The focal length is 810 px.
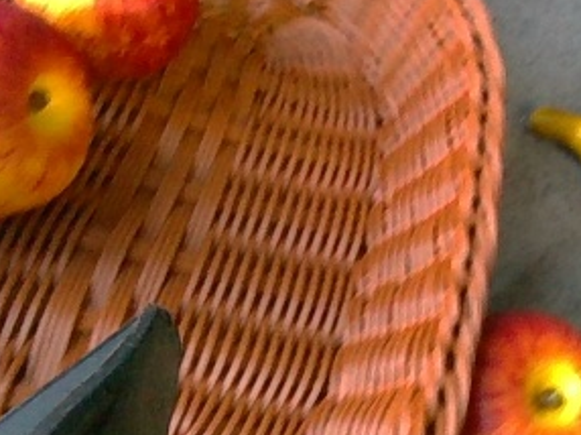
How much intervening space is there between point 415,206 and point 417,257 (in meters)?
0.024

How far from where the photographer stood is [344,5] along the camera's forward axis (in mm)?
380

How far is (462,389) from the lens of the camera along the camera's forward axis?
0.826ft

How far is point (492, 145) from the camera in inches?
11.63

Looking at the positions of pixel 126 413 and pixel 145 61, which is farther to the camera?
pixel 145 61

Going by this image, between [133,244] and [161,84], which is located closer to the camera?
[133,244]

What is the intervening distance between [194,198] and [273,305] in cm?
5.3

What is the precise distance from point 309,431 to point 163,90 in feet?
0.497

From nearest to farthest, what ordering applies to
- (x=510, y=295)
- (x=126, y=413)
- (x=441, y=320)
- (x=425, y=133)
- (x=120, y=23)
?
(x=126, y=413), (x=441, y=320), (x=120, y=23), (x=425, y=133), (x=510, y=295)

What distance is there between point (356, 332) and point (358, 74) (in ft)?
0.424

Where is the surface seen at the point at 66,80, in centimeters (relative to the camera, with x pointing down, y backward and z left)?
(-4.6, -28.2, 7.3)

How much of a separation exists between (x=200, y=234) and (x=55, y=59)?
0.084 metres

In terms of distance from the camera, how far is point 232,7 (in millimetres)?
378

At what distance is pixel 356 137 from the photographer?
35.4 centimetres

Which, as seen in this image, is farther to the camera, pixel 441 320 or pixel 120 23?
pixel 120 23

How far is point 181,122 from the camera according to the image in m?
0.341

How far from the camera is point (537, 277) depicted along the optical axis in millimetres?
364

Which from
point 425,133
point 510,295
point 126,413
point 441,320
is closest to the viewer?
point 126,413

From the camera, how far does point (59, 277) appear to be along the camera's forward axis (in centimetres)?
30.5

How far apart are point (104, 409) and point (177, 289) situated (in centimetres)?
22.8

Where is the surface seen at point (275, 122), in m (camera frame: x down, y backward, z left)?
(-0.040, -0.349, 0.006)

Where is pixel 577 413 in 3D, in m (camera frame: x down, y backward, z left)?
(0.067, -0.269, -0.097)

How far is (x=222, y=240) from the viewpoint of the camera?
321 mm
